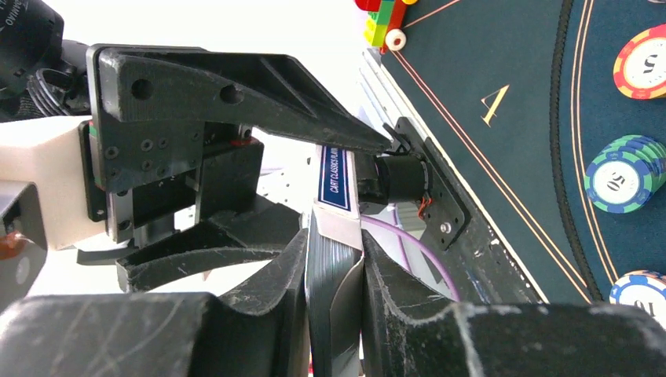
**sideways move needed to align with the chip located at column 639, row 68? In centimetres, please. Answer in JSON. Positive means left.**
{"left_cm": -18.2}

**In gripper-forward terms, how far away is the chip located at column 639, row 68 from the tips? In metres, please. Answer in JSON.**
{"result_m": 0.109}

